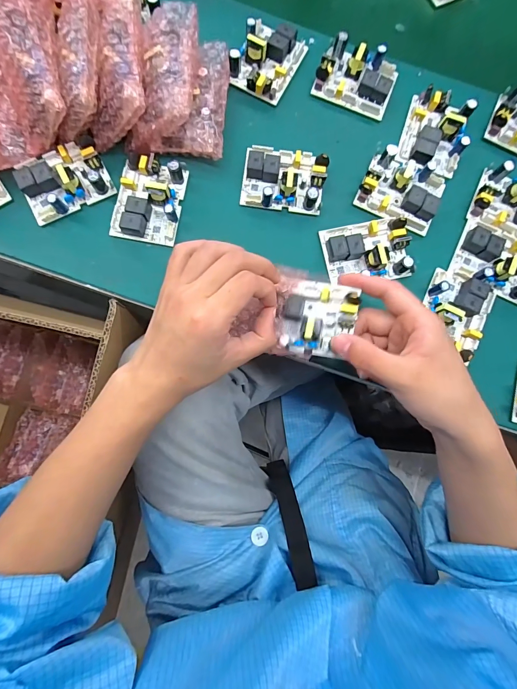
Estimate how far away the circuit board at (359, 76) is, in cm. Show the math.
Edge pixels: (319, 61), (393, 89)
Physical size ≈ 8.1 cm
Size in the image = √((393 − 319)² + (89 − 61)²) = 79 px
Focal length ≈ 340 px
Distance = focal length × physical size ÷ size in the image = 340 × 8.1 ÷ 79 = 34.9 cm
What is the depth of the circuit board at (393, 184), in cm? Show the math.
Edge pixels: (366, 172), (439, 205)
Physical size ≈ 8.0 cm
Size in the image = √((439 − 366)² + (205 − 172)²) = 80 px
Distance = focal length × physical size ÷ size in the image = 340 × 8.0 ÷ 80 = 34.0 cm
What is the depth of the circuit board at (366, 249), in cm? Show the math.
Edge pixels: (319, 238), (411, 238)
Physical size ≈ 8.9 cm
Size in the image = 411 − 319 = 92 px
Distance = focal length × physical size ÷ size in the image = 340 × 8.9 ÷ 92 = 32.9 cm
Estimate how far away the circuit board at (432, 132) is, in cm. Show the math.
Edge pixels: (443, 91), (416, 177)
Physical size ≈ 9.2 cm
Size in the image = √((443 − 416)² + (177 − 91)²) = 90 px
Distance = focal length × physical size ÷ size in the image = 340 × 9.2 ÷ 90 = 34.8 cm
